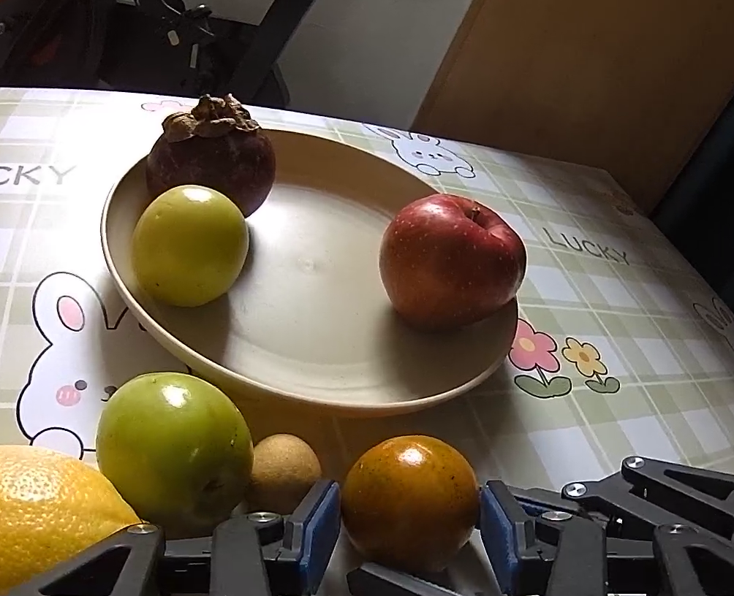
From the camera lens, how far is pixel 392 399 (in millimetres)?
214

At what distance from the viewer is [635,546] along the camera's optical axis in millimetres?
92

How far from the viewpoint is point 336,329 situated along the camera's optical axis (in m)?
0.238

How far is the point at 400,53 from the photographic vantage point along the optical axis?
1.186m

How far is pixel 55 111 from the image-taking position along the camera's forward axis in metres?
0.309

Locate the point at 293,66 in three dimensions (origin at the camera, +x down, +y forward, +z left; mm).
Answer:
(-553, 1211, 179)

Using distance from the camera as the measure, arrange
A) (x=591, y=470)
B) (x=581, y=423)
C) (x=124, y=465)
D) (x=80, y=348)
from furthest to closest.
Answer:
1. (x=581, y=423)
2. (x=591, y=470)
3. (x=80, y=348)
4. (x=124, y=465)

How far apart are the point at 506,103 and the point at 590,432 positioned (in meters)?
0.449

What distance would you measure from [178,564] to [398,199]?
10.07 inches

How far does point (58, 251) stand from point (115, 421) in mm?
126

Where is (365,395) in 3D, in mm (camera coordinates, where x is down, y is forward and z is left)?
(38, 212, 1)

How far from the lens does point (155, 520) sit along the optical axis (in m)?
0.127

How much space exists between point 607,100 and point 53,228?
1.866 feet

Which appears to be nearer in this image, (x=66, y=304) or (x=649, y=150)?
(x=66, y=304)

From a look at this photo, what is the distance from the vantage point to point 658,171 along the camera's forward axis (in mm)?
596

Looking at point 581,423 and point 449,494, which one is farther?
point 581,423

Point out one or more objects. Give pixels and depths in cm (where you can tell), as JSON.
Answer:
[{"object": "red apple", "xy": [452, 258], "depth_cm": 21.9}, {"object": "dark orange", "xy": [411, 503], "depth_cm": 14.0}, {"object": "beige plate", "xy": [346, 397]}, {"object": "green apple", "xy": [170, 448], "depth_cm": 13.0}, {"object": "small brown fruit", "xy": [284, 474], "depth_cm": 15.5}, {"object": "big yellow citrus", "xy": [9, 521], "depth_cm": 8.9}]

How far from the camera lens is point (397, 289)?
0.233 metres
